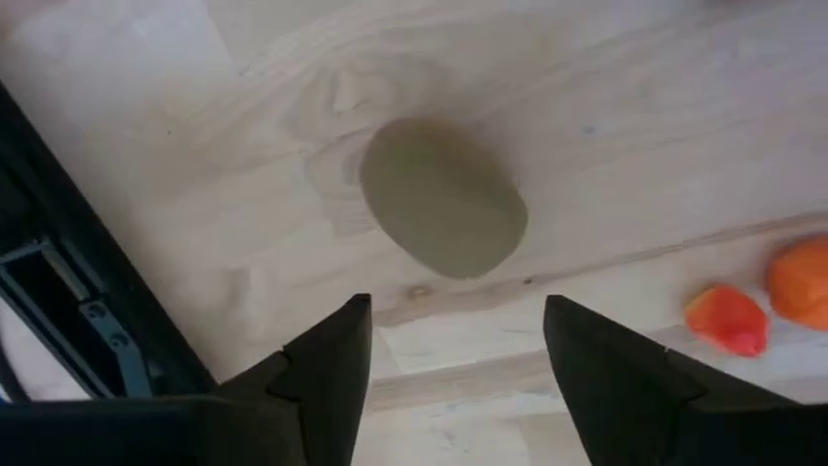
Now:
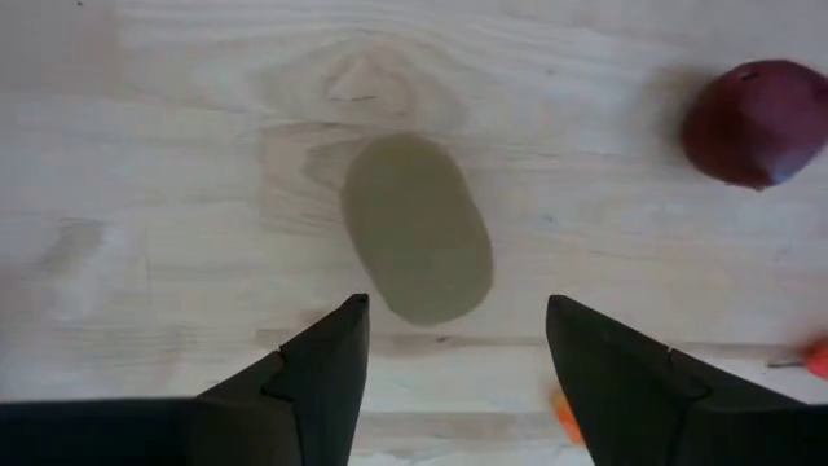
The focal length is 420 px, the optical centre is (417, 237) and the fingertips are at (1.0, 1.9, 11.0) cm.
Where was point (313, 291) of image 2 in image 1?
[399, 270]
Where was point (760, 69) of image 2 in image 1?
out of view
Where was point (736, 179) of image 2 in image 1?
out of view
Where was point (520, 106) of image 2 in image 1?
[501, 36]
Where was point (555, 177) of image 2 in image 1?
[574, 86]
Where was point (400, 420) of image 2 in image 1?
[529, 360]
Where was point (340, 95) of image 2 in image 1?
[342, 108]
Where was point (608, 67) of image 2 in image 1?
out of view
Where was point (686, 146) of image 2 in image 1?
out of view
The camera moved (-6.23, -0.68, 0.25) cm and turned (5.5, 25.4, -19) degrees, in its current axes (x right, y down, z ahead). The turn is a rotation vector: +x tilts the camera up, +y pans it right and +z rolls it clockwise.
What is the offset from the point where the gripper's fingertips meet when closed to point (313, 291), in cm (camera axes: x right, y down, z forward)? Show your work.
In image 1: (399, 270)
Lens distortion: small
With the camera's turn undone = (399, 270) rotated by (-5.5, -25.4, 19) degrees = (178, 275)
Shift in x = 178 - 313 = -135 px
Pixels from centre = 178 - 417 = -239 px
Depth = (focal length × move right - pixels from centre × move ahead) / shift = (420 × (-6.23) - (-239) × 0.25) / (-135) = (-2616.6 - (-59.75)) / (-135) = -2556.85 / (-135) = 18.9 cm
Right of the camera = (x - centre x) × depth / focal length = (313 - 417) × 18.9 / 420 = -4.7 cm
Down from the camera = (y - centre y) × depth / focal length = (291 - 237) × 18.9 / 420 = 2.4 cm
Offset = (right, down, depth) - fingertips = (-4.7, 2.4, 18.9) - (1.0, 1.9, 11.0) = (-5.7, 0.5, 7.9) cm
Would the fingertips close on that exact spot? no
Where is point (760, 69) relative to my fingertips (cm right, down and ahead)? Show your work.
In image 1: out of view, so can't triangulate
Depth by eye ≈ 14.8 cm
Right of the camera ≈ 12.3 cm
Down from the camera ≈ -6.0 cm
Offset = (right, down, depth) - fingertips = (12.3, -6.0, 14.8) - (1.0, 1.9, 11.0) = (11.3, -7.9, 3.8) cm
Would the fingertips close on that exact spot? no
